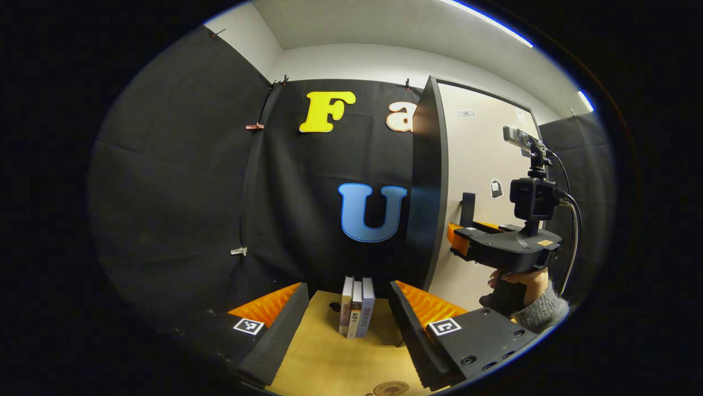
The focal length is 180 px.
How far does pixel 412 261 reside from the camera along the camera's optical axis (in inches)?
20.43

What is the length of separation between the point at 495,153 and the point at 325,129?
2.505ft

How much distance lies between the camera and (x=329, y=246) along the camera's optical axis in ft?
2.71

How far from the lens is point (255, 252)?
792 millimetres

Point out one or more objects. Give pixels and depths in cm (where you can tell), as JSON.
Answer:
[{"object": "cabinet", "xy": [433, 187], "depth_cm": 39.8}, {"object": "coaster", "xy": [390, 389]}, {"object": "tabletop", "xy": [328, 359]}]

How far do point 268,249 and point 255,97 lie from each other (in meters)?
0.94

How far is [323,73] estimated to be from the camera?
90.2 cm

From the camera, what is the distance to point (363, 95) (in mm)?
866

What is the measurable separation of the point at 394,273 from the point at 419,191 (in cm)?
50.4

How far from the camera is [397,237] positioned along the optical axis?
0.80 metres

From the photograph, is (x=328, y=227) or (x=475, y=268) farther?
(x=328, y=227)

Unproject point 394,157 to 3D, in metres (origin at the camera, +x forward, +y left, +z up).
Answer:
(0.830, -0.210, 0.227)

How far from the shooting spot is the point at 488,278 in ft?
1.04

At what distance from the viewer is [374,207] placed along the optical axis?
32.11 inches

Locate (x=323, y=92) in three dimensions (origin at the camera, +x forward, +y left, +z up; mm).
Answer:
(854, 157, 699)

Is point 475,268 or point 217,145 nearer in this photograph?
point 475,268

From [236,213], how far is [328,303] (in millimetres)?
653
